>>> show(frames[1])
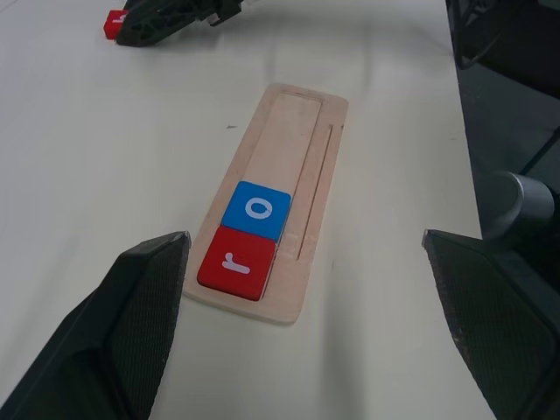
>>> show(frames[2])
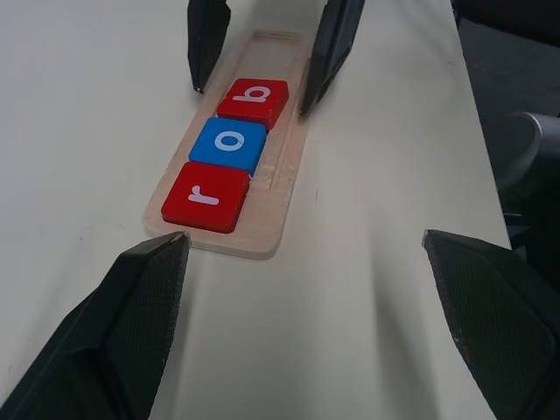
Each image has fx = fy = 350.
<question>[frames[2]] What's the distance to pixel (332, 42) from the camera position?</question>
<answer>About 0.149 m from the camera.</answer>
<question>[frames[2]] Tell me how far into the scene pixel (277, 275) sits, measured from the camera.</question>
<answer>The camera is 0.124 m from pixel (277, 275).</answer>
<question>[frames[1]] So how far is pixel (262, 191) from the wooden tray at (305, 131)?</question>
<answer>Roughly 0.059 m in a straight line.</answer>
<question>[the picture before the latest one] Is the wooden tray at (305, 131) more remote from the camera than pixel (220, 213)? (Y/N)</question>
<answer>Y</answer>
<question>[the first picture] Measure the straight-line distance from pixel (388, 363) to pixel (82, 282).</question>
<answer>roughly 0.133 m</answer>
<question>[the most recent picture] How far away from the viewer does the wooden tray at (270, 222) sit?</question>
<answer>Its depth is about 0.129 m.</answer>
